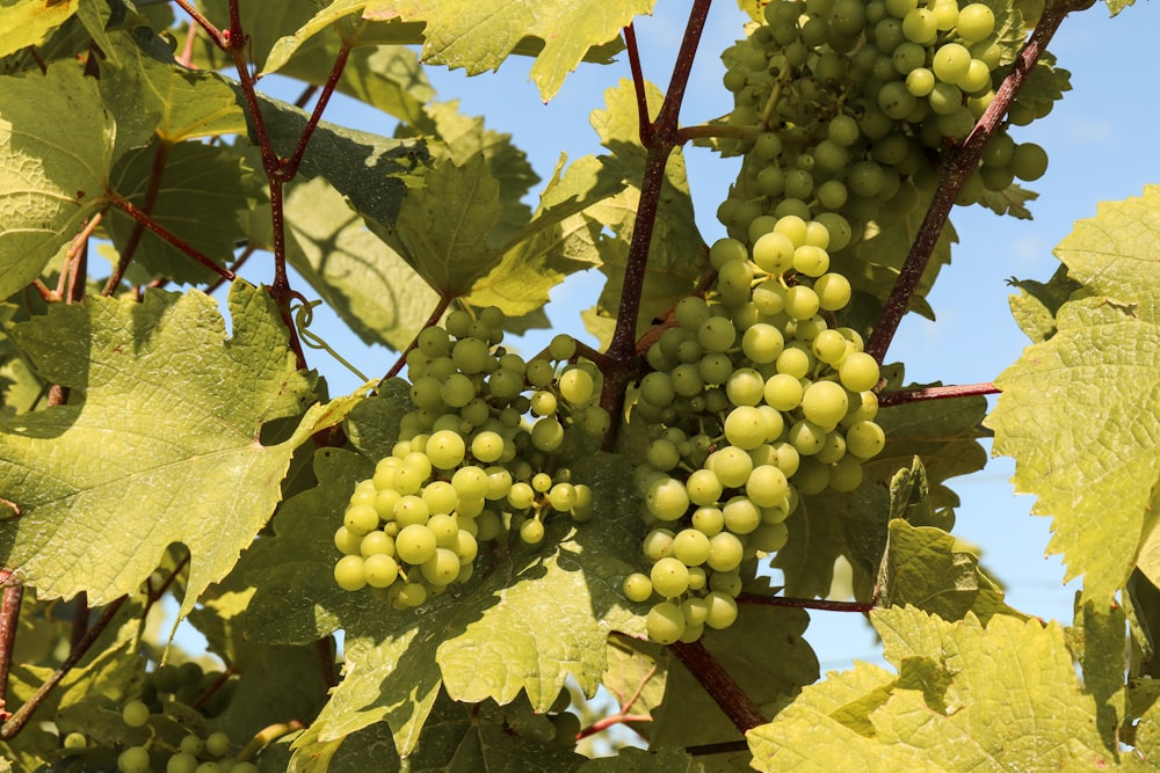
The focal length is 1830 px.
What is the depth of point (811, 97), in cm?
63.2
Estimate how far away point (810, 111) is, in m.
0.64
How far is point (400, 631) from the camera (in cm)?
59.5
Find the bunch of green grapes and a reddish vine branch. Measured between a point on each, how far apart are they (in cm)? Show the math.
Bunch of green grapes: pixel (746, 420), depth ≈ 57.6 cm
Reddish vine branch: pixel (935, 393), depth ≈ 64.0 cm
Gap across the image ≈ 7.2 cm
Depth gap = 64.0 − 57.6 = 6.4 cm
Total distance = √(gap across the image² + depth gap²) = √(7.2² + 6.4²) = 9.6 cm
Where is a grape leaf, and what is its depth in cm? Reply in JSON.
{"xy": [468, 622], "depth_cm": 57.3}
